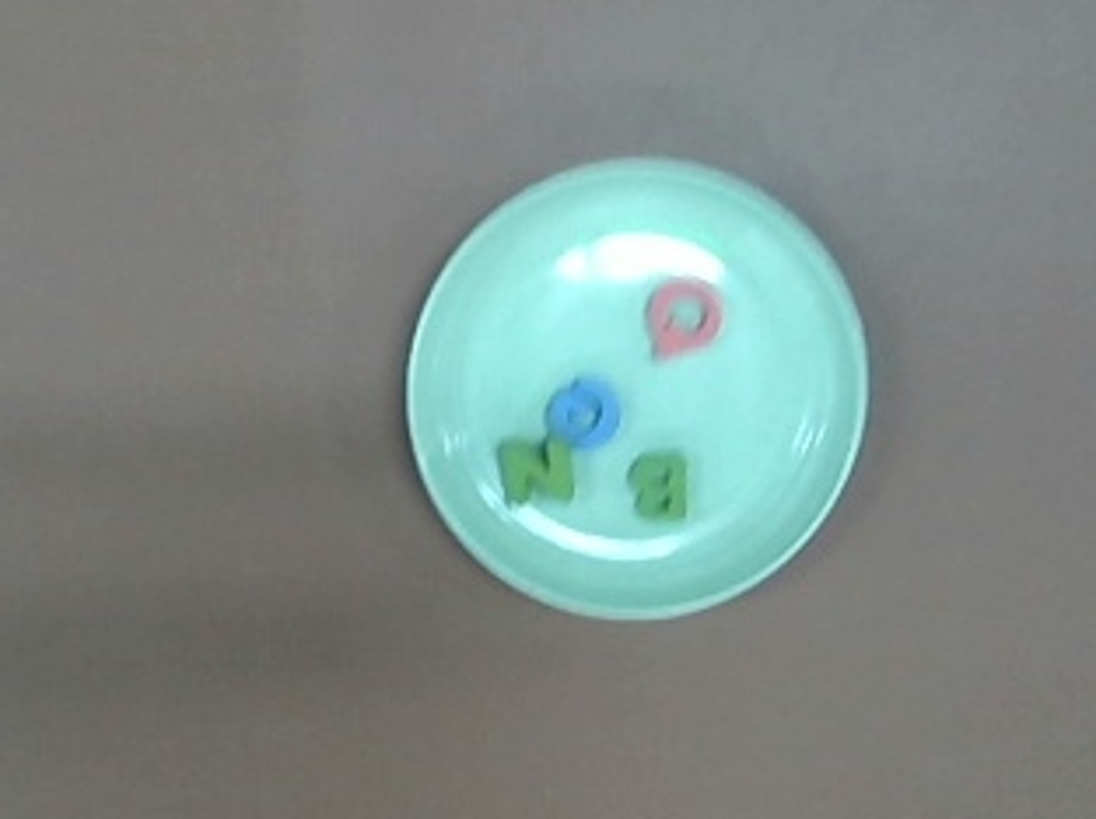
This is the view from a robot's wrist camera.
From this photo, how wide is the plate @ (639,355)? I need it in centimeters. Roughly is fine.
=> 20
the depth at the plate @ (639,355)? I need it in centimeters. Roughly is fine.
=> 60
